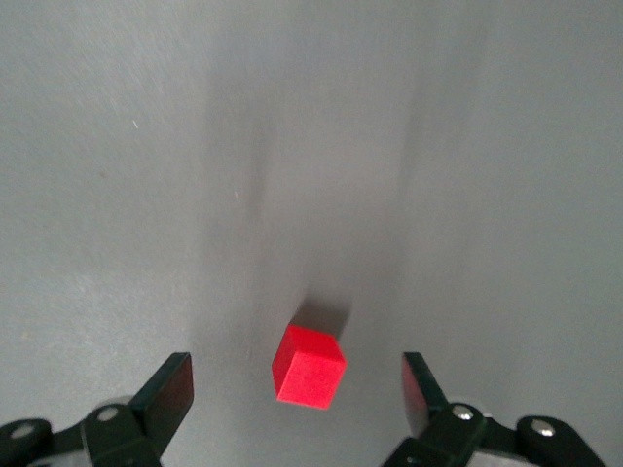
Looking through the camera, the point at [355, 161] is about 24.0 centimeters away.
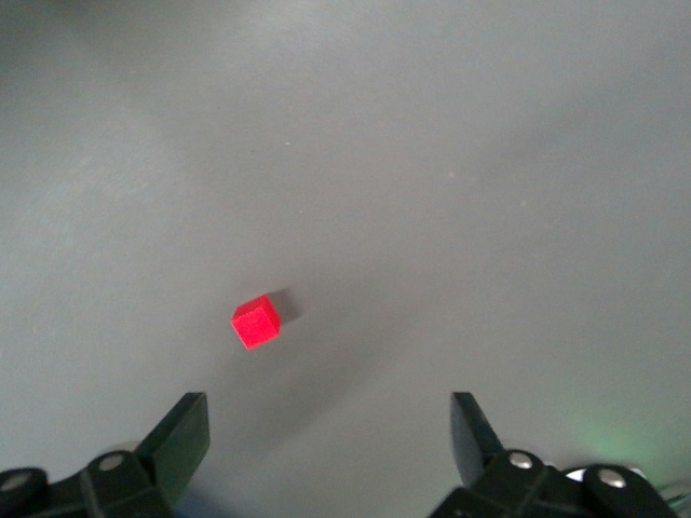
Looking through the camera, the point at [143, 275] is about 41.8 centimeters away.
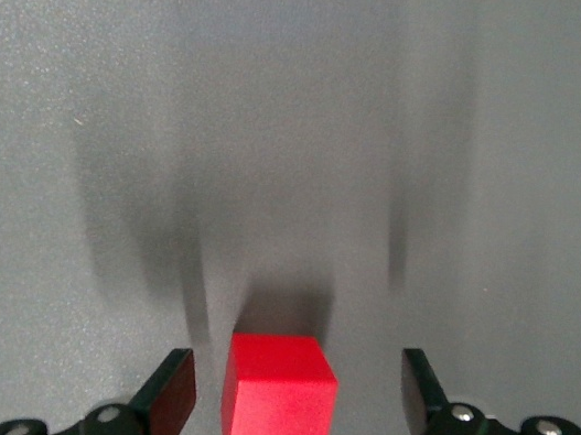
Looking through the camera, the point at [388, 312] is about 17.9 centimeters away.
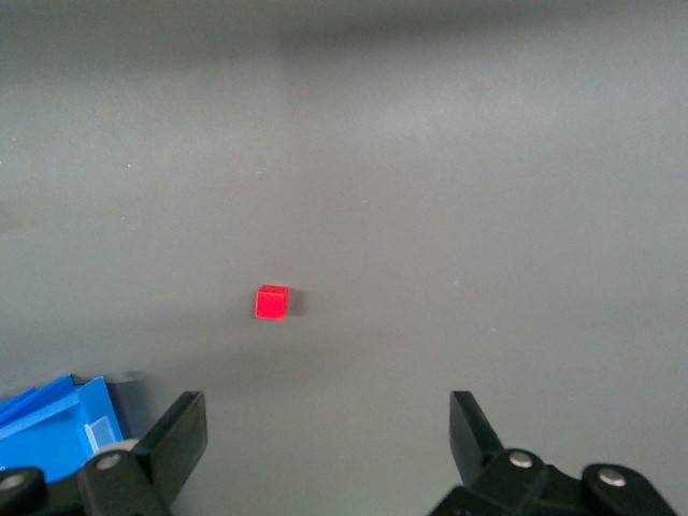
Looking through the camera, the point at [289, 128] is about 53.0 centimeters away.
